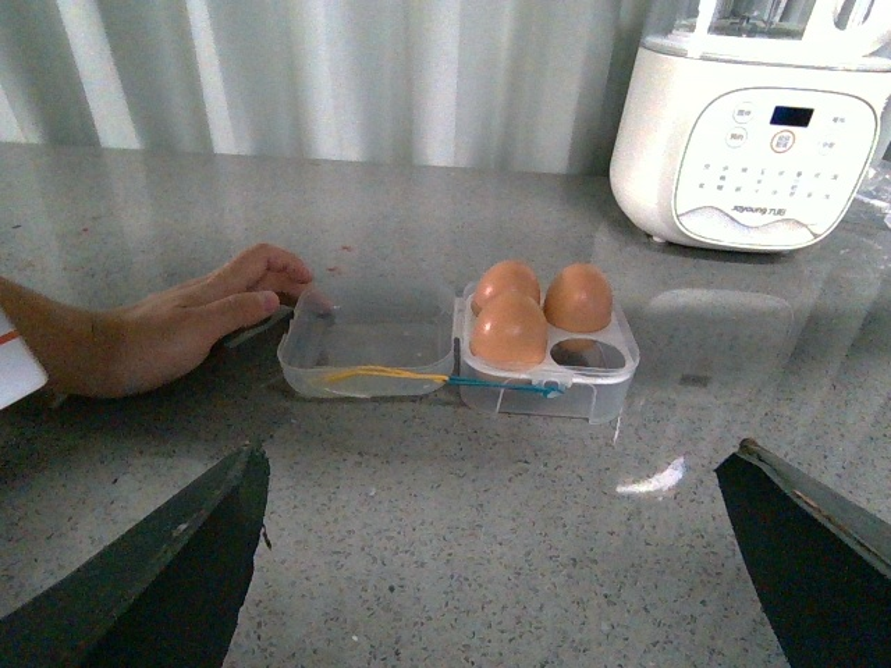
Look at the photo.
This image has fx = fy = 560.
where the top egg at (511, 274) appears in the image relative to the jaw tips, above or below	above
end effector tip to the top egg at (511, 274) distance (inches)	9.7
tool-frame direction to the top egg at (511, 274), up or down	down
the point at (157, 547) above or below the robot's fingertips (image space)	below
